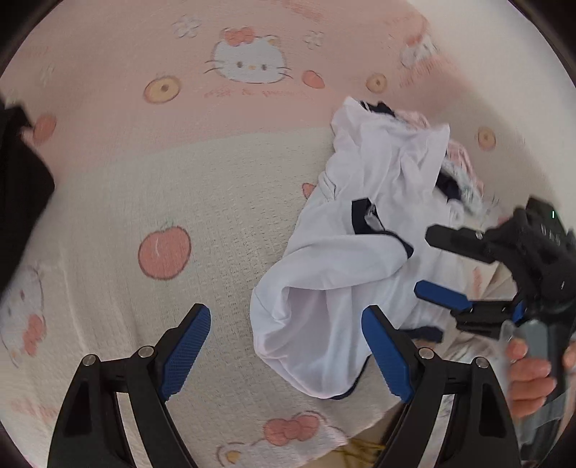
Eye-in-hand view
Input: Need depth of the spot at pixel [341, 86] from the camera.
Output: 47.6 cm.
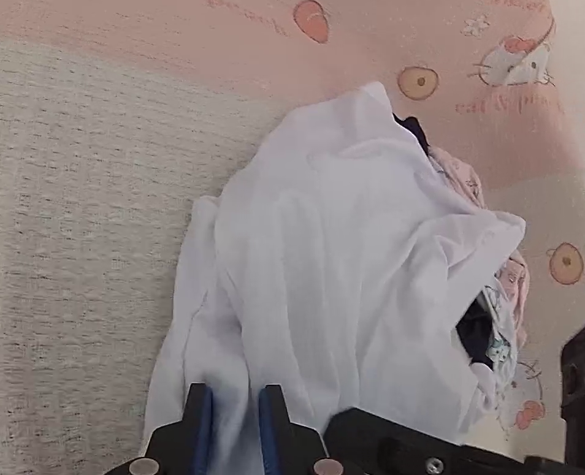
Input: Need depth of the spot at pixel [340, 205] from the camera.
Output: 17.3 cm.
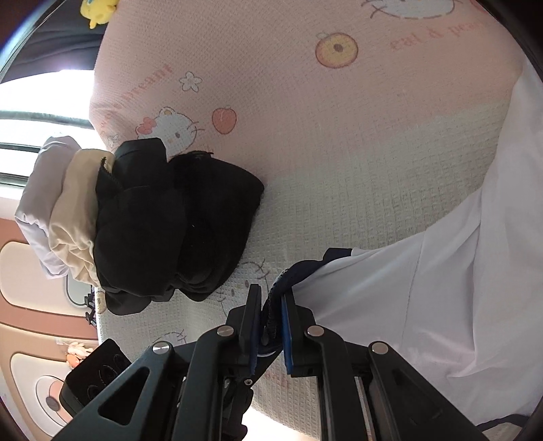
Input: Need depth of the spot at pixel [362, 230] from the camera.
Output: 22.1 cm.
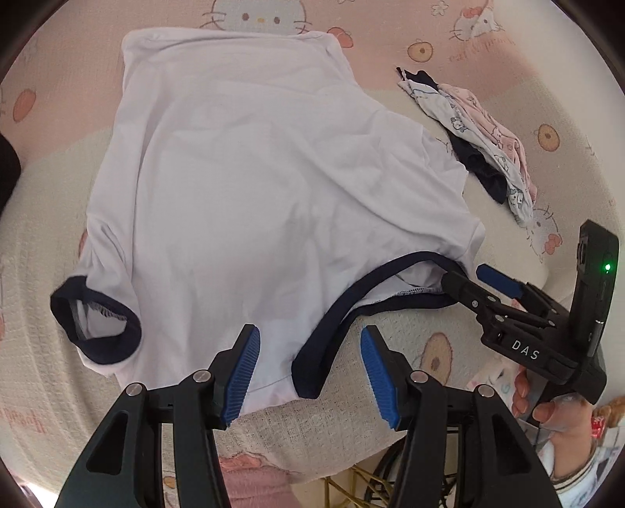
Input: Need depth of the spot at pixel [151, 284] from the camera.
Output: 14.1 cm.
